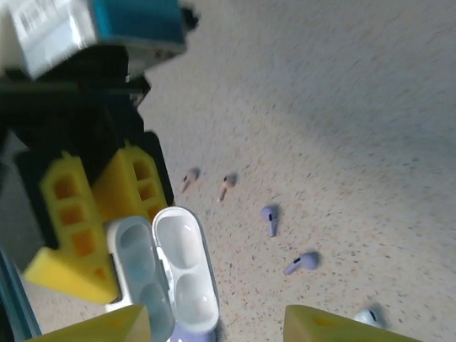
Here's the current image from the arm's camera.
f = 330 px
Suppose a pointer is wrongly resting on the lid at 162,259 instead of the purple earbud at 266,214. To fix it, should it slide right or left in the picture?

Right.

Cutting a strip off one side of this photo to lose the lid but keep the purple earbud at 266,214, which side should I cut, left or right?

Left.

